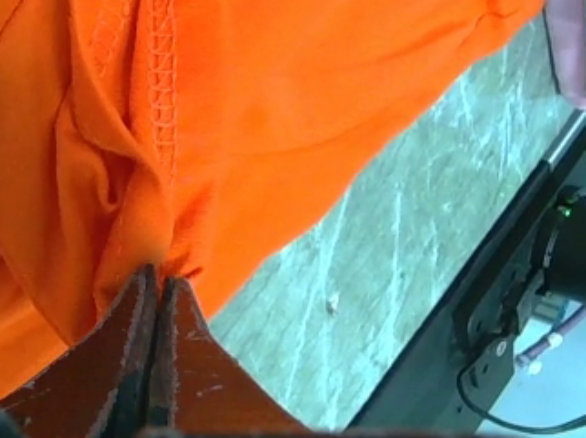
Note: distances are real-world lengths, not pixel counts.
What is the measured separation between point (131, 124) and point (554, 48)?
299 mm

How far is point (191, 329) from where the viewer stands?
0.359 ft

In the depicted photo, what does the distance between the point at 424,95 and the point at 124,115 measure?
14.9 cm

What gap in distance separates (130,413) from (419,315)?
0.988 feet

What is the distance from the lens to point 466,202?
0.374 m

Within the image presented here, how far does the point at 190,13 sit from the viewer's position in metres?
0.168

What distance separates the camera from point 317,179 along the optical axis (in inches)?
9.58

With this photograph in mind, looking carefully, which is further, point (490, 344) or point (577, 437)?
point (577, 437)

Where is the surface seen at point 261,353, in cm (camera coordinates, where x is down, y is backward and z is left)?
(5.1, -27.0, 1.2)

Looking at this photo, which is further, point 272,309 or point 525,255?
point 525,255

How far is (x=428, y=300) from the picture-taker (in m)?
0.372

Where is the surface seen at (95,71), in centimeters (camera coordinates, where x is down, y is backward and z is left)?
(-3.3, -15.4, 4.4)

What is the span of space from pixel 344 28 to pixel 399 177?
9.1 centimetres

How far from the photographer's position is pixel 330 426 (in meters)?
0.329

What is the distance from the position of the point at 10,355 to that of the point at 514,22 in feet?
0.806

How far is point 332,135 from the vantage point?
0.793 feet

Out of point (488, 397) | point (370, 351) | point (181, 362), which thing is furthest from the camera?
point (488, 397)

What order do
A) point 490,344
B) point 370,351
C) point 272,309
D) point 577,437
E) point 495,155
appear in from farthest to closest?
1. point 577,437
2. point 490,344
3. point 495,155
4. point 370,351
5. point 272,309

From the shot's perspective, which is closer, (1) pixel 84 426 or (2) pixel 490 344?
(1) pixel 84 426

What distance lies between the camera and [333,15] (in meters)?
0.232

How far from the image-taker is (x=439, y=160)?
0.338 meters

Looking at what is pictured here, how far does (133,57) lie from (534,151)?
312mm

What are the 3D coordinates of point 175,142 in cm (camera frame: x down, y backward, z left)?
(-1.8, -16.5, 2.8)
